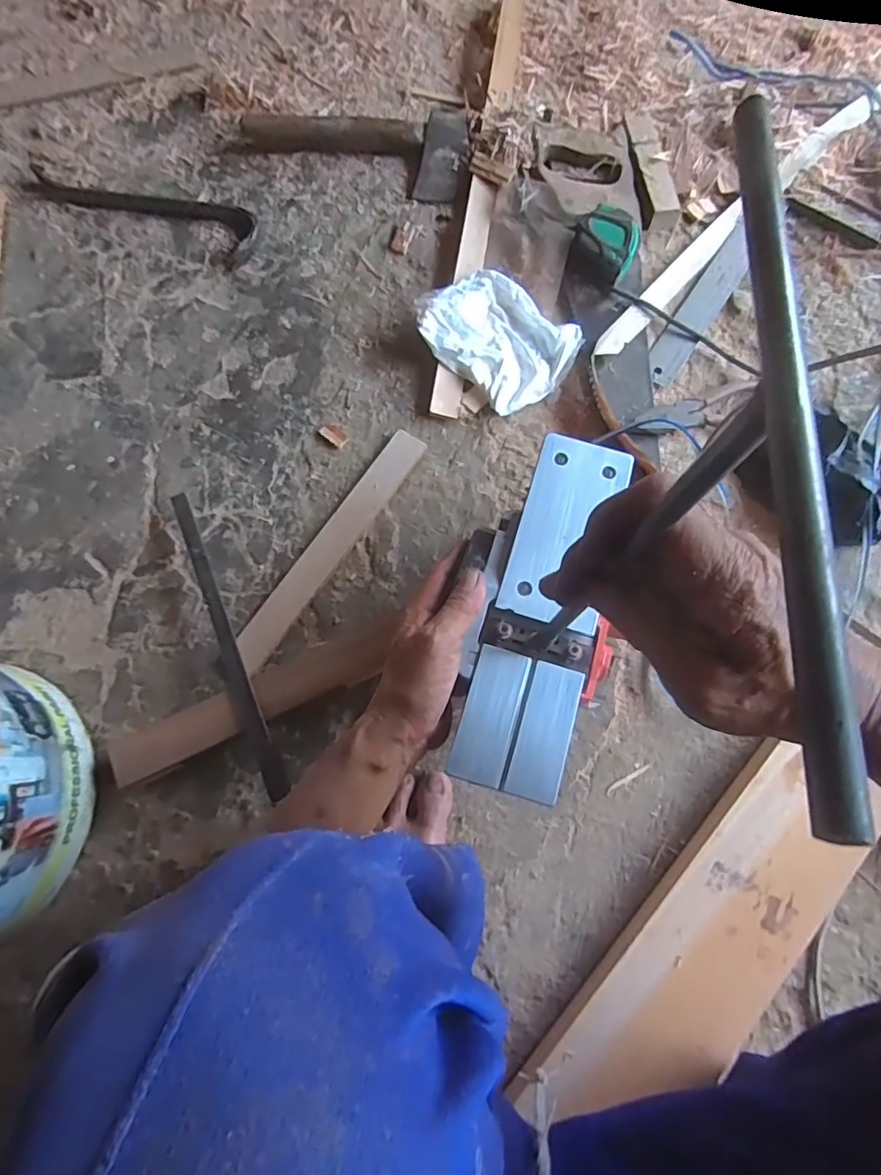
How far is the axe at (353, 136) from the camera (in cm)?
69.6
